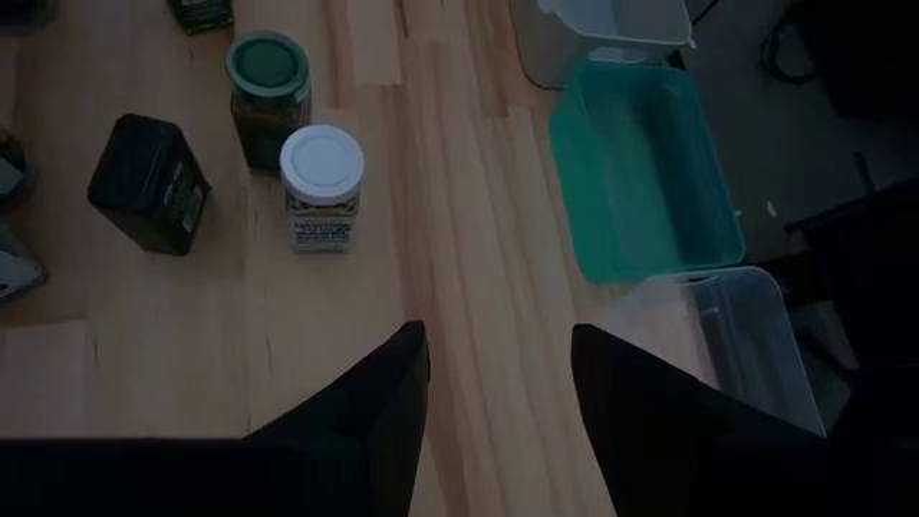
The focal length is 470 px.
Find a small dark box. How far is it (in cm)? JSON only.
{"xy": [148, 191], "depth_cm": 25.1}
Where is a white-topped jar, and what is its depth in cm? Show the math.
Pixel: (320, 151)
Edge pixels: (287, 189), (359, 187)
Apparent span = √((359 − 287)² + (189 − 187)²) = 72 px
Real span ≈ 3.9 cm
Depth = focal length × real span ÷ apparent span = 470 × 3.9 ÷ 72 = 25.5 cm
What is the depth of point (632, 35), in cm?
48.3
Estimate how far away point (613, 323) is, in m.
0.407
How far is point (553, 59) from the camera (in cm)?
41.8
